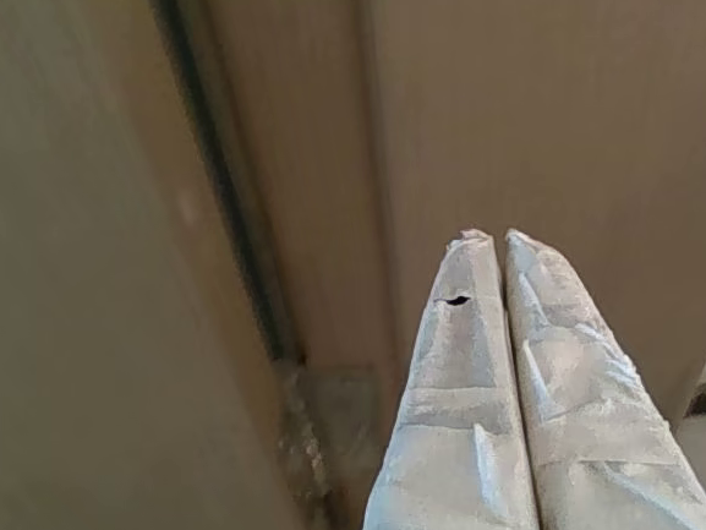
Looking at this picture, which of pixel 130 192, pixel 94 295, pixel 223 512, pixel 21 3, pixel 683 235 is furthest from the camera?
pixel 223 512

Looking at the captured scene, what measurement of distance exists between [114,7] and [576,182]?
0.205 meters

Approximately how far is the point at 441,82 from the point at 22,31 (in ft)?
0.493

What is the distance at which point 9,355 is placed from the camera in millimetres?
360

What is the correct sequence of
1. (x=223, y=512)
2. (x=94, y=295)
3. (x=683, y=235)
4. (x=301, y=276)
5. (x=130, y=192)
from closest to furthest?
(x=130, y=192), (x=94, y=295), (x=683, y=235), (x=301, y=276), (x=223, y=512)

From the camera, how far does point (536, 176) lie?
0.354 metres

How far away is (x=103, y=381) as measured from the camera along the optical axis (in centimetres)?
37.6

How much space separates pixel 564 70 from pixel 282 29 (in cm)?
11.2

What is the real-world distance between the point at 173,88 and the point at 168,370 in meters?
0.130

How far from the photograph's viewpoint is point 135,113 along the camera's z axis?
0.269 metres

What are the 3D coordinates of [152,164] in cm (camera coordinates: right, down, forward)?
(-6.8, -3.4, 28.3)

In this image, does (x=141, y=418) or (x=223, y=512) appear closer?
(x=141, y=418)

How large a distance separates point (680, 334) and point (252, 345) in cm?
24.2

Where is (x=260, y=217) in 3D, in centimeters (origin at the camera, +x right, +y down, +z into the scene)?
(-4.5, -2.3, 39.9)

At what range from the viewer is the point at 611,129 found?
13.09 inches

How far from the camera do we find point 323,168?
0.372m

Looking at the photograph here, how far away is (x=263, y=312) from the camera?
433 millimetres

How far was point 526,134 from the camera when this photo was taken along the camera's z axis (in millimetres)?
334

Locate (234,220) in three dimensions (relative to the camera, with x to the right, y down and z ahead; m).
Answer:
(-0.055, -0.020, 0.384)

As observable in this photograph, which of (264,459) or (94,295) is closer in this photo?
(94,295)

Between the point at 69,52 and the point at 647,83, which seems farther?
the point at 647,83

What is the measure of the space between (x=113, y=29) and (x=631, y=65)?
7.51 inches

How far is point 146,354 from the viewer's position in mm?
359
